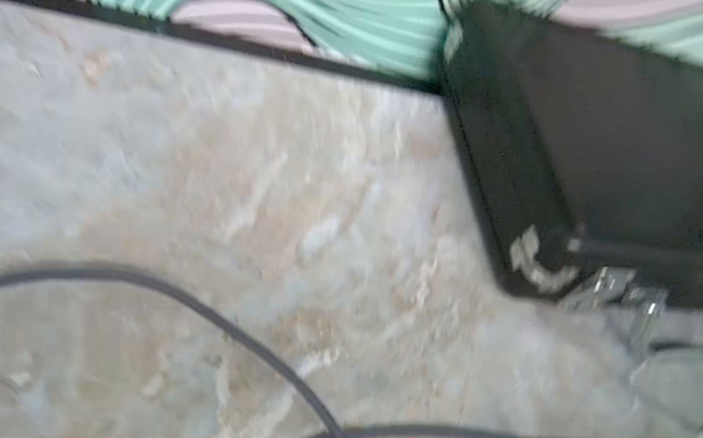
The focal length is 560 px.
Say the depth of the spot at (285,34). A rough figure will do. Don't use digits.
Forty-three centimetres

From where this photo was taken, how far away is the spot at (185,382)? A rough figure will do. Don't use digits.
Twenty-five centimetres

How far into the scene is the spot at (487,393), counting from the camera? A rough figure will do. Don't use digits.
Thirty-one centimetres

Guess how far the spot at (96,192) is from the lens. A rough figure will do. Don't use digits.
Twenty-nine centimetres

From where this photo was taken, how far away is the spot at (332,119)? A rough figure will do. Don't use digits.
Thirty-nine centimetres

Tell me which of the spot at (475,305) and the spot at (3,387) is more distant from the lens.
The spot at (475,305)

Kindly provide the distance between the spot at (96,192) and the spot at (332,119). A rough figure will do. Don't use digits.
Sixteen centimetres

